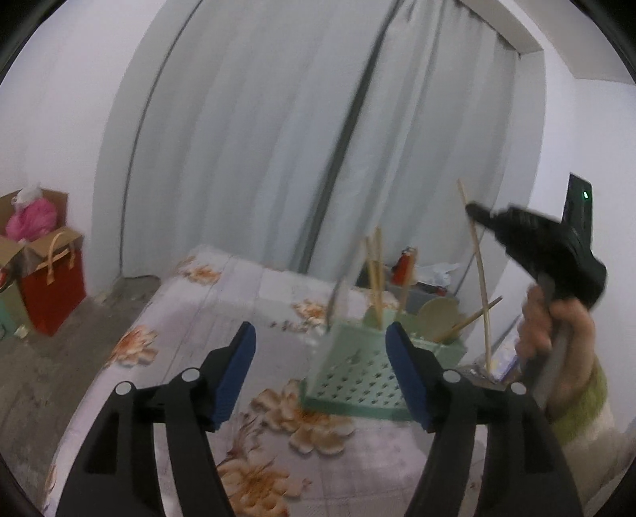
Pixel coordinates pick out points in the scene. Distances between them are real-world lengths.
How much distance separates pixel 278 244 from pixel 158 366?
2.949 feet

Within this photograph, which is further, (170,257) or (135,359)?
(170,257)

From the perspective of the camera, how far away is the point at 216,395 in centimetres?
6.9

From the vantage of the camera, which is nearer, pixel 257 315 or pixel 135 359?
pixel 135 359

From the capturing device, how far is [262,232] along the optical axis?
1069mm

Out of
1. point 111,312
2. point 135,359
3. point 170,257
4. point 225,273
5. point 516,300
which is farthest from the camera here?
point 516,300

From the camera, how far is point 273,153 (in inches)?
38.48

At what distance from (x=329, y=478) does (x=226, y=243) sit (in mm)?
1038

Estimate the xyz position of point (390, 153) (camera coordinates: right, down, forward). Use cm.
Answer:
(33.6, -48.9, 104.0)

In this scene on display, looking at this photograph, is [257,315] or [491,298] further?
[491,298]

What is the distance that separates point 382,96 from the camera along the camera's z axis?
88.8 cm

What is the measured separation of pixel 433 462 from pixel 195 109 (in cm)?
122.8

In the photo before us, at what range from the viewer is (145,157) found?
2.863 ft

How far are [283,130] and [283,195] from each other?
291 millimetres

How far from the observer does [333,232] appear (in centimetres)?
106.2

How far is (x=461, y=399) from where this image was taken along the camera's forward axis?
0.205 feet

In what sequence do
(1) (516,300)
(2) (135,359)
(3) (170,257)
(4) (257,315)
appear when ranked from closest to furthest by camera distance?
(2) (135,359) → (4) (257,315) → (3) (170,257) → (1) (516,300)

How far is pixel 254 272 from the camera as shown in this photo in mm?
605

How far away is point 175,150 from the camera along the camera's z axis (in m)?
0.899

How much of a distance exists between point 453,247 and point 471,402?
5.132 ft

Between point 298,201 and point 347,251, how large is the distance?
0.335 metres

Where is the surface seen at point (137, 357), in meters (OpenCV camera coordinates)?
(-0.235, 0.126, 0.238)

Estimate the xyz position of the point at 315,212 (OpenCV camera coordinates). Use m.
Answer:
(-0.012, -0.208, 1.107)
